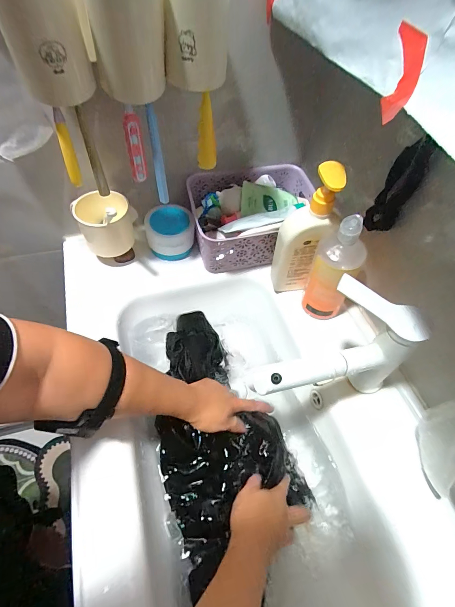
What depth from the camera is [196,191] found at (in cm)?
59.3

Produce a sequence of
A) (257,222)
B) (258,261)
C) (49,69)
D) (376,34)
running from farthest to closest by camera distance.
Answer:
(258,261) → (257,222) → (49,69) → (376,34)

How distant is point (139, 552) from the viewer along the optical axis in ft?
1.22

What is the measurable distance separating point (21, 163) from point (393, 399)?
2.077ft

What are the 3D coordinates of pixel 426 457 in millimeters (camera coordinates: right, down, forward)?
(245, 189, 386)

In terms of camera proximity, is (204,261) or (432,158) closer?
(432,158)

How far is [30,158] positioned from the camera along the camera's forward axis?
0.44 metres

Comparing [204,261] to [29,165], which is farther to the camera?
[204,261]

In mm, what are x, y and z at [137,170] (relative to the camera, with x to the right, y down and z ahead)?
(-115, -170, 401)

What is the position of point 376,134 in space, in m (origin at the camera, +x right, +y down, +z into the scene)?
(0.224, -0.253, 0.471)

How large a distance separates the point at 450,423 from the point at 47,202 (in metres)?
0.66

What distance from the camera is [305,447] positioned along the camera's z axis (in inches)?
20.22

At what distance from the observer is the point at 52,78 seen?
0.957 ft

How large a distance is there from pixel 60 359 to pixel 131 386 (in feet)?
0.28

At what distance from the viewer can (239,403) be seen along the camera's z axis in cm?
49.1

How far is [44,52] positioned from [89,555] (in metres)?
0.50

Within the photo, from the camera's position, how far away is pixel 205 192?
1.986ft

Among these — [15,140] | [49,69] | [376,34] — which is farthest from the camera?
[15,140]

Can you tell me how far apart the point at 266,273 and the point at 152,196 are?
0.927ft

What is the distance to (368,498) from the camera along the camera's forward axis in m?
0.42

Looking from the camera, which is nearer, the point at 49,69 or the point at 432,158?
the point at 49,69

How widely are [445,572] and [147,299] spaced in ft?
1.79

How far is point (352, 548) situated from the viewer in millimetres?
408
